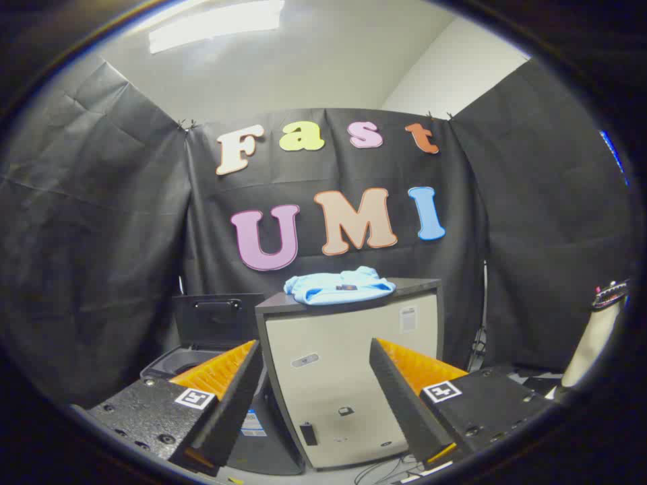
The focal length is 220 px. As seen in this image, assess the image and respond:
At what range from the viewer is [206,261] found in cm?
89.0

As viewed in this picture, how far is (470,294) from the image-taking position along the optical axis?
90.7 centimetres

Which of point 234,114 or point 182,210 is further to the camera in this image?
point 234,114

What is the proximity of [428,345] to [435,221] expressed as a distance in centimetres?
71.8

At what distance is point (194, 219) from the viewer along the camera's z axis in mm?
904

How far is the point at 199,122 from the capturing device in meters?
1.039

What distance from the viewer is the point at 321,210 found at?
922 millimetres

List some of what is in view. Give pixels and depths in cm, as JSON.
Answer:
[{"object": "cream cabinet", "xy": [353, 378], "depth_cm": 36.2}, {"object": "washing machine", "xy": [187, 364], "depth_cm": 48.2}]

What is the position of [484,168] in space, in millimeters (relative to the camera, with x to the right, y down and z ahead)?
(888, -476, 907)

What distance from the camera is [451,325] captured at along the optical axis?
2.914 feet

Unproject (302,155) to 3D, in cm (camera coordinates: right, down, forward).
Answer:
(-9.6, -48.1, 98.1)

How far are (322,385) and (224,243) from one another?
790mm

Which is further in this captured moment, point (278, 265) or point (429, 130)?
point (429, 130)

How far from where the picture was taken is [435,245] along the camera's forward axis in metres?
0.921

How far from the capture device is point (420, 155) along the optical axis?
3.286 ft

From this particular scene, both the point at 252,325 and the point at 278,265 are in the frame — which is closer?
the point at 252,325

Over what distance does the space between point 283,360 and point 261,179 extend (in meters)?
0.861

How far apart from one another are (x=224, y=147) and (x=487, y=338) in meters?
1.888
